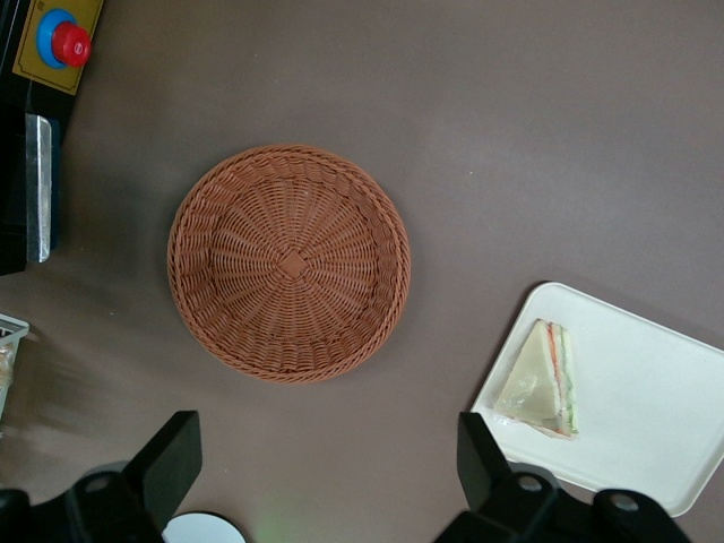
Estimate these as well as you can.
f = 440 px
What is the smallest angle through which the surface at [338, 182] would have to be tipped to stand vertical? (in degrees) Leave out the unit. 31
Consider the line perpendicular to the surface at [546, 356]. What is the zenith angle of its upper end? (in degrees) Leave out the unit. 4
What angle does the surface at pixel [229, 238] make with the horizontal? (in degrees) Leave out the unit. 2
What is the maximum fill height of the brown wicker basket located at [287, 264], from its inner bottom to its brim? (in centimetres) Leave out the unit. 4.8
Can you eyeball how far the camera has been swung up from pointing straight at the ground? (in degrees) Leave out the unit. 11
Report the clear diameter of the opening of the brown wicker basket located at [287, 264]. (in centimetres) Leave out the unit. 27.5
